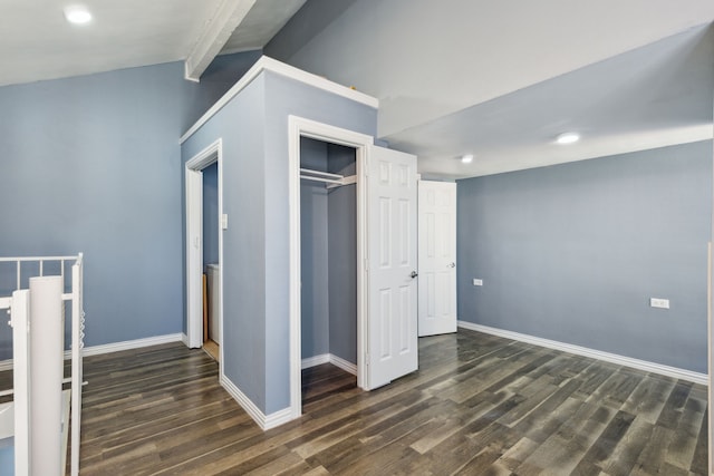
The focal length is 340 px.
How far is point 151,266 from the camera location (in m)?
4.06

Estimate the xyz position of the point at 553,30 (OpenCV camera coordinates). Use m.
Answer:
(1.14, -1.20, 1.96)

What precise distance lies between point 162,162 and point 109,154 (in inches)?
20.3

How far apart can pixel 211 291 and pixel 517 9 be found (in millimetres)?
4089

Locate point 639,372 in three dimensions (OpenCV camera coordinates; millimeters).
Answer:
(2825, 1349, 3379)

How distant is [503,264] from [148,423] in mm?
4222

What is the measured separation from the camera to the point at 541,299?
13.8ft

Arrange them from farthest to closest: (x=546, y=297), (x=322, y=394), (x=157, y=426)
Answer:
(x=546, y=297) > (x=322, y=394) > (x=157, y=426)

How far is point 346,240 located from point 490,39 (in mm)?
2030

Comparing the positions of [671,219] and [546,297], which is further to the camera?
[546,297]

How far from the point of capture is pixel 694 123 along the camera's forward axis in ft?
8.49

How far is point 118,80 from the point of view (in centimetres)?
384

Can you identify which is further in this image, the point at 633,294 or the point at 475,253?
the point at 475,253

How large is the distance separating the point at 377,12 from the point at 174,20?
1.89 meters

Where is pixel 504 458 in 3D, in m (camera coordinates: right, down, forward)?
(0.90, 1.34, 2.06)

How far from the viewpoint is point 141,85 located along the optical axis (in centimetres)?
398

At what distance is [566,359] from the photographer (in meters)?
3.71

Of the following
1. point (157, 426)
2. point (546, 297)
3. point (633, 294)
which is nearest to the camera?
point (157, 426)

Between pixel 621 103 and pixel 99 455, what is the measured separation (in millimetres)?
3989

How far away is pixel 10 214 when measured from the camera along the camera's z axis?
10.9 ft

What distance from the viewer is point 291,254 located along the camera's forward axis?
2482 mm

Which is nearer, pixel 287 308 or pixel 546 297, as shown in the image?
pixel 287 308

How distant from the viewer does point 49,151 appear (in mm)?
3510
